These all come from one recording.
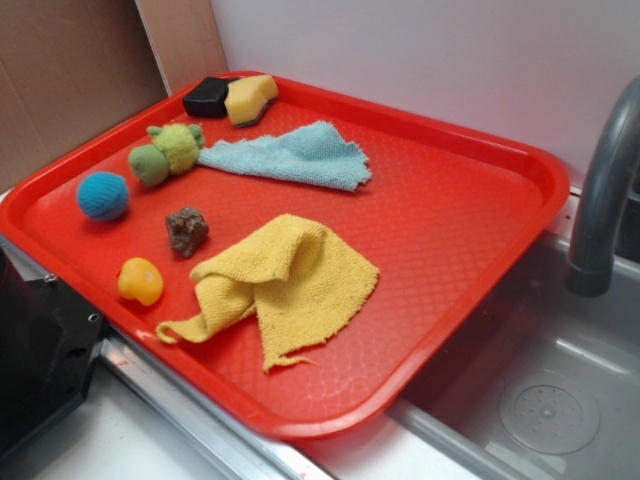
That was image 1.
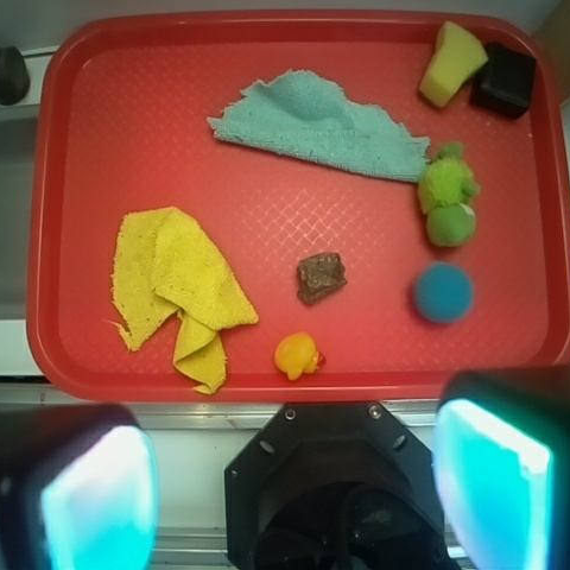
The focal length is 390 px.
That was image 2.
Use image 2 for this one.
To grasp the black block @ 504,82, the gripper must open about 4.5 centimetres.
